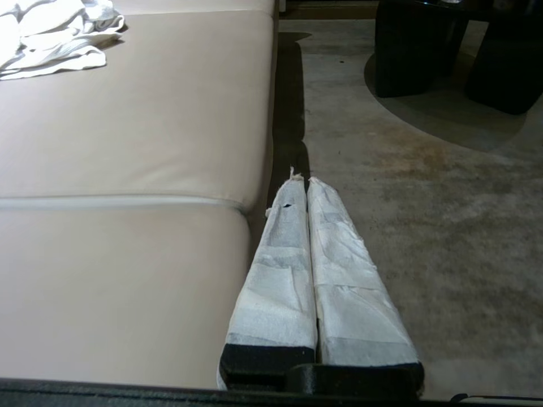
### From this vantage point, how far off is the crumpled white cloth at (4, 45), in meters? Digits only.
0.744

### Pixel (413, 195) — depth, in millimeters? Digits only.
1087

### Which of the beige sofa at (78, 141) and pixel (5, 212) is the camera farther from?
beige sofa at (78, 141)

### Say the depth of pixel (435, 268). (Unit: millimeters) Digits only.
900

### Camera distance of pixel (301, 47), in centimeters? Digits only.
190.2

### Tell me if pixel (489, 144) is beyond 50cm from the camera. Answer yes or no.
Yes.

